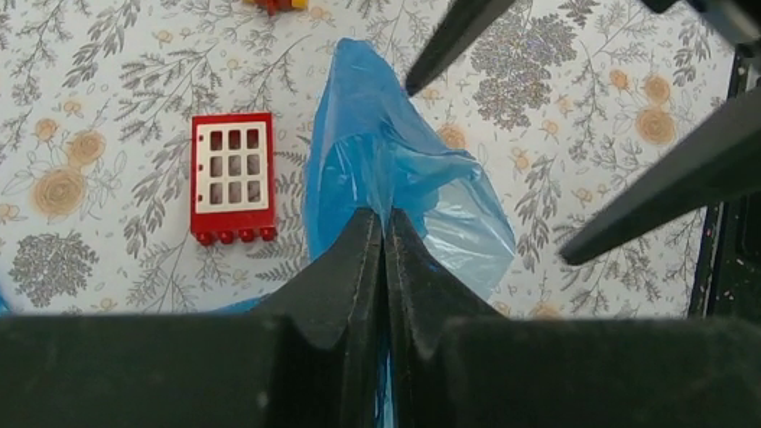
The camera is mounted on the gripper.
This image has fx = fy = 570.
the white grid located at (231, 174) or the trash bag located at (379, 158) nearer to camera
The trash bag.

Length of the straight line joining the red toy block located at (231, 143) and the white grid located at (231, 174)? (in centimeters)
2.5 centimeters.

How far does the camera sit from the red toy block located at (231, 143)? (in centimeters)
45.4 centimeters.

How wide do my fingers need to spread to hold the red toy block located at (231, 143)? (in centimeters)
6.3 centimeters.

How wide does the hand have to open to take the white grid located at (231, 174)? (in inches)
2.1 inches.

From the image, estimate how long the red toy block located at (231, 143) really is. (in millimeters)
99 millimeters.

